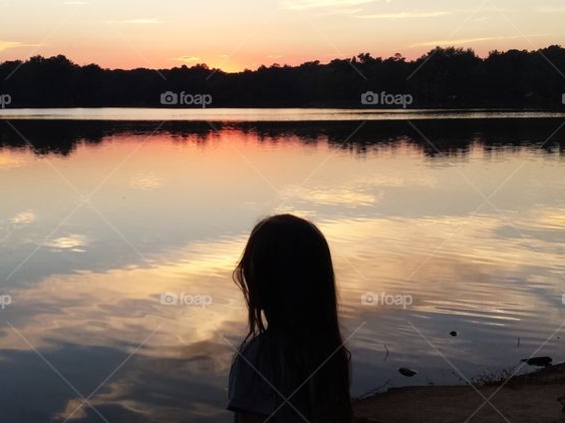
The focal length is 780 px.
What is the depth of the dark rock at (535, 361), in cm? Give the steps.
Opposite edges: (521, 360), (552, 360)
Real size ~ 36.2 cm
Apparent size = 552 - 521 = 31 px
Depth = focal length * real size / apparent size = 780 * 36.2 / 31 = 910.8 cm
